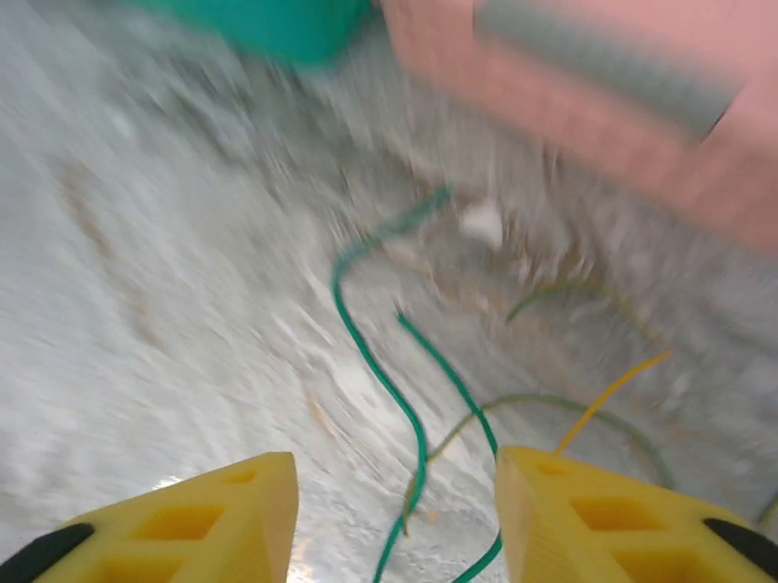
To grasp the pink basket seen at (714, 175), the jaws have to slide right.
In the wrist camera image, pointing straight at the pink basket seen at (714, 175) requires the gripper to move up.
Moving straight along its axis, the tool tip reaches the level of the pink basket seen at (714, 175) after 9.5 cm.
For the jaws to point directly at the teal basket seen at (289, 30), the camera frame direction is up.
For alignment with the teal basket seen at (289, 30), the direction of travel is left.
